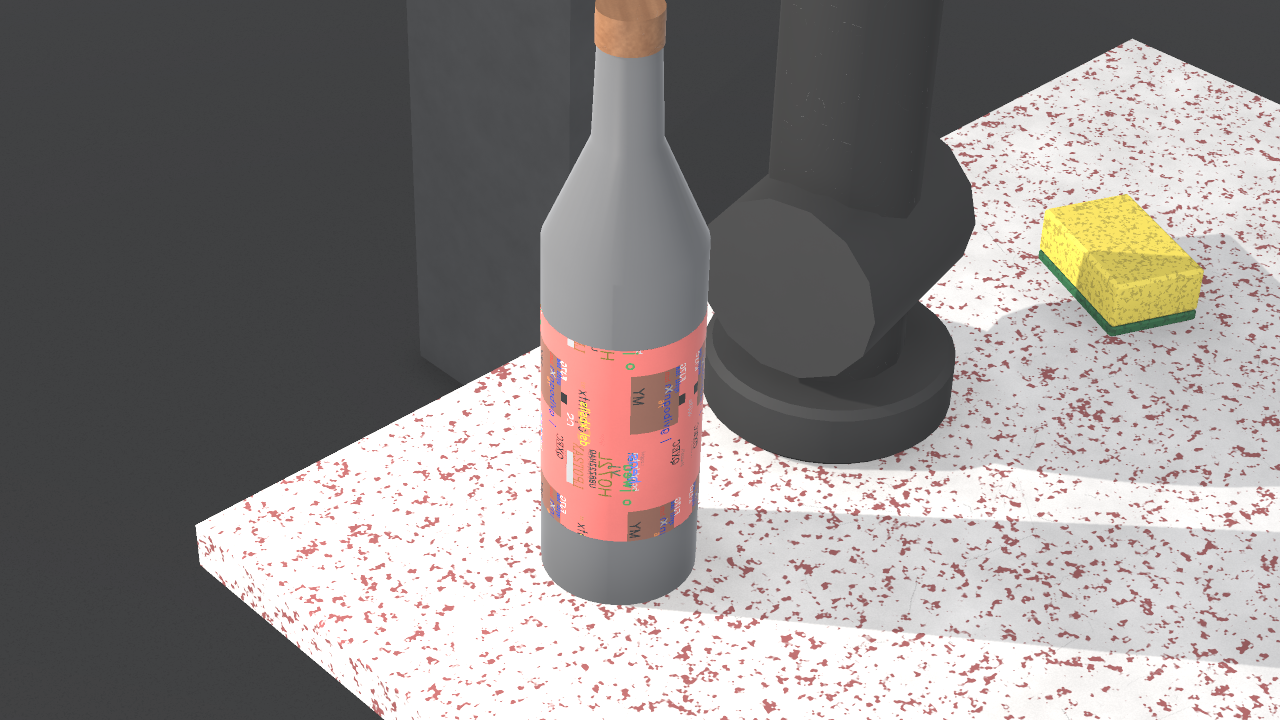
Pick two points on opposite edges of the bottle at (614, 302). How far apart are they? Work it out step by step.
Actual size ≈ 7.5 cm
Opposite edges: (540, 302), (707, 302)
Apparent size = 707 − 540 = 167 px
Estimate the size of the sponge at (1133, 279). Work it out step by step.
Actual size ≈ 9.5 cm
Opposite edges: (1060, 207), (1176, 322)
Apparent size = √((1176 − 1060)² + (322 − 207)²) = 163 px
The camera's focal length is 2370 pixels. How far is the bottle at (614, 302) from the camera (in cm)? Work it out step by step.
Distance = focal length × actual size / apparent size = 2370 × 7.5 / 167 = 106.4 cm
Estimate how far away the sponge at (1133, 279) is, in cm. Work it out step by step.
Distance = focal length × actual size / apparent size = 2370 × 9.5 / 163 = 138.1 cm
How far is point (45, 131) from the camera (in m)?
3.251
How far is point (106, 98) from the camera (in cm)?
332.7
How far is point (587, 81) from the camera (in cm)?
242.4
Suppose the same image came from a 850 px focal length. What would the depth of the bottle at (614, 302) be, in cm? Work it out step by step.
Distance = focal length × actual size / apparent size = 850 × 7.5 / 167 = 38.2 cm
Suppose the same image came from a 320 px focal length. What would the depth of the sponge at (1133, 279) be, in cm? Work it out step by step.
Distance = focal length × actual size / apparent size = 320 × 9.5 / 163 = 18.7 cm
